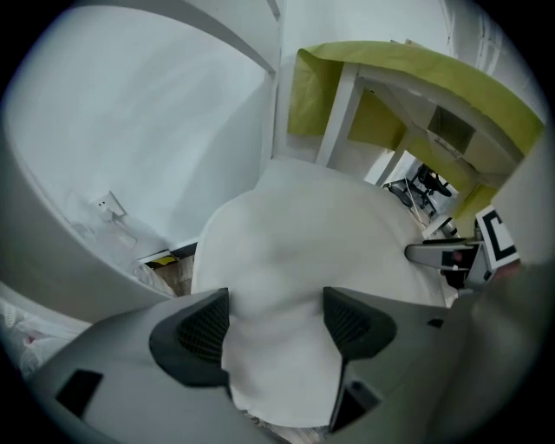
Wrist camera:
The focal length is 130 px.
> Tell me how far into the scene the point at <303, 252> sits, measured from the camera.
about 5.1 inches
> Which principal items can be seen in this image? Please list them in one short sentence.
The image shows a gripper with dark fingertips, a large white surface, a table-like structure with a yellow-green covering, a wall outlet and pale walls.
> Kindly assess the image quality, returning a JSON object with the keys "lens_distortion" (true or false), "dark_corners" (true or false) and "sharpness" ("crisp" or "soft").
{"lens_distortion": true, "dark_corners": true, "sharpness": "soft"}
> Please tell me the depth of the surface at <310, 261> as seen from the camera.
about 5.0 inches
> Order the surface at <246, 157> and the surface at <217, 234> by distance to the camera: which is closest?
the surface at <217, 234>
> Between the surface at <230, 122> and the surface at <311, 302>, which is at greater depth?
the surface at <230, 122>
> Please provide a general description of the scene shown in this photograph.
The photograph is a wide-angle view of an indoor space with pale walls, in which a large, smooth, white surface occupies the centre. A gripper with two dark, ridged fingertips extends from the bottom edge, and a table-like structure with a yellow-green covering stands at the upper right. A power outlet is visible on the wall at the left.
